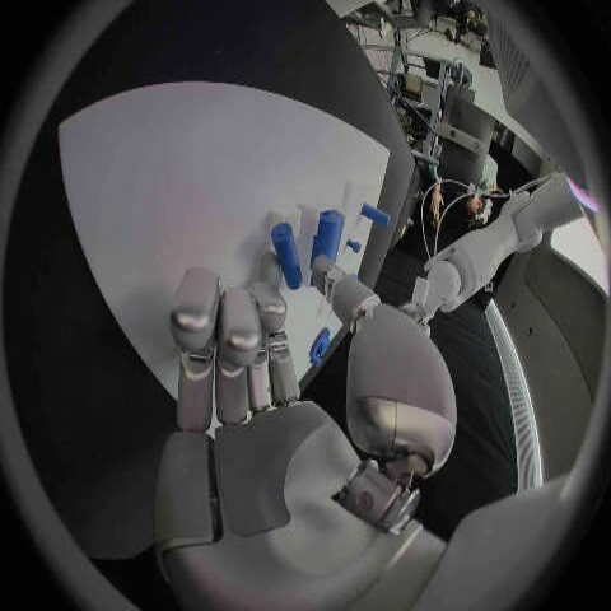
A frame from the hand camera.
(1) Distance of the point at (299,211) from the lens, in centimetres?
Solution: 14.7 centimetres
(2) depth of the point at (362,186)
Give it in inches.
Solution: 8.7 inches
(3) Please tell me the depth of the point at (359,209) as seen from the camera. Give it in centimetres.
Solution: 24.5 centimetres
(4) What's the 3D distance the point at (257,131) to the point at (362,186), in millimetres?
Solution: 187 millimetres
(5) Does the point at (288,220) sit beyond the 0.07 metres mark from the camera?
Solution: Yes
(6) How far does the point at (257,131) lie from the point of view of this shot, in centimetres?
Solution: 8.4 centimetres
